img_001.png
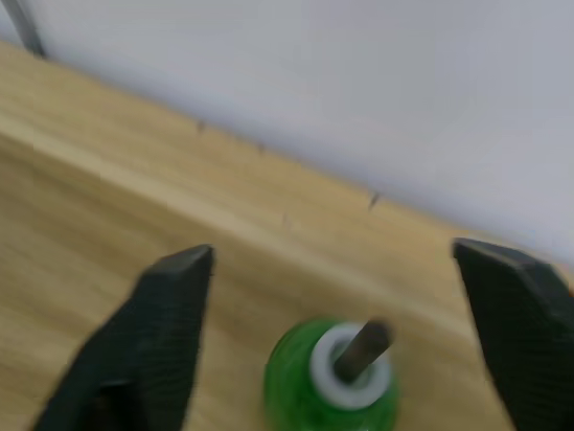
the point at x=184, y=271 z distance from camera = 8.2cm
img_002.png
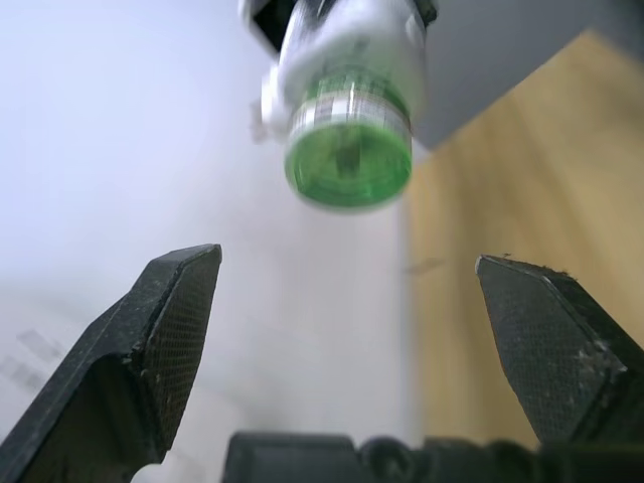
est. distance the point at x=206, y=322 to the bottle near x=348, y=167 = 6.8cm
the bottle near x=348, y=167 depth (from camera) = 13.1cm
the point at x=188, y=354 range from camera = 7.9cm
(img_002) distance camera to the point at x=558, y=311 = 7.2cm
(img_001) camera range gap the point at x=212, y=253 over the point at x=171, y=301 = 3.2cm
